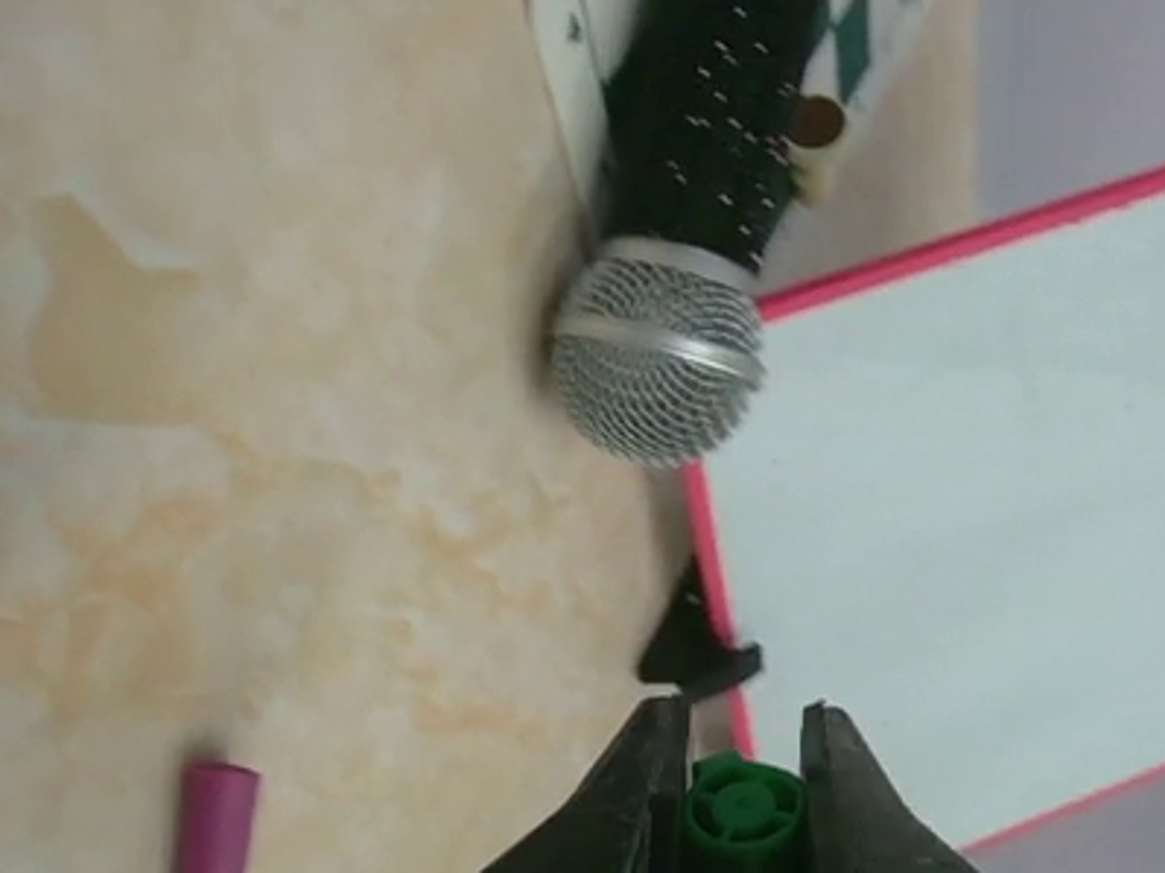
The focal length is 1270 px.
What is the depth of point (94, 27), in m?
0.168
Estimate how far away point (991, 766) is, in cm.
55.1
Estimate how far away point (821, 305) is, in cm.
33.4
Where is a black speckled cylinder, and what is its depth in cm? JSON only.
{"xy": [705, 91], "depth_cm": 28.5}
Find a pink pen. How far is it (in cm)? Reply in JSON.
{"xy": [214, 795], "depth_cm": 21.9}
